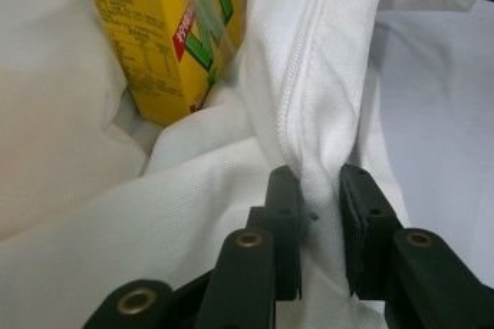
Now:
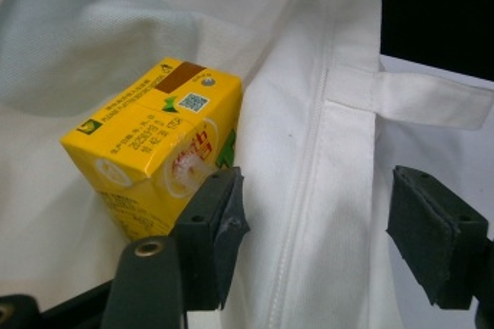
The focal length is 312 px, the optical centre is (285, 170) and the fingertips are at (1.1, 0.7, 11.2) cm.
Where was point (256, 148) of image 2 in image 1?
out of view
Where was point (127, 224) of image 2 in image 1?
[121, 45]
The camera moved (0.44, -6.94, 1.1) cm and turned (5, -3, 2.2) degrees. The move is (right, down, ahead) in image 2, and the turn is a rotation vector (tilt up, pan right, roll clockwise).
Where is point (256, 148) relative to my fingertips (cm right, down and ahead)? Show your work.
Same point in image 1: out of view, so can't triangulate
Depth by eye ≈ 10.8 cm
Right of the camera = (x - centre x) × depth / focal length = (256 - 285) × 10.8 / 312 = -1.0 cm
Down from the camera = (y - centre y) × depth / focal length = (148 - 170) × 10.8 / 312 = -0.8 cm
From the fingertips = (right, down, depth) - fingertips = (-1.0, -0.8, 10.8) - (1.1, 0.7, 11.2) = (-2.1, -1.5, -0.4) cm
Between the fingers? maybe
